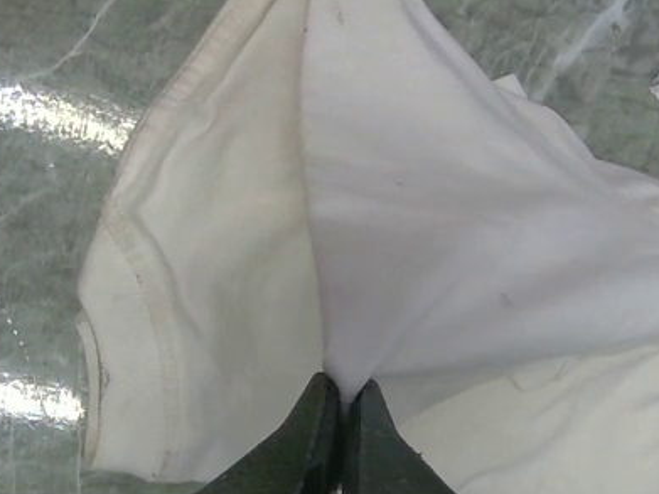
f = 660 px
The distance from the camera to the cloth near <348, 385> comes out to 13.7 cm.
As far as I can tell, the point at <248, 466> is 9.1 cm from the camera.
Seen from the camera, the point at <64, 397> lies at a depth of 24.9 cm.
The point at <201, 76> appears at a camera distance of 24.5 cm.
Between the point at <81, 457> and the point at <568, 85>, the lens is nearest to the point at <81, 457>.
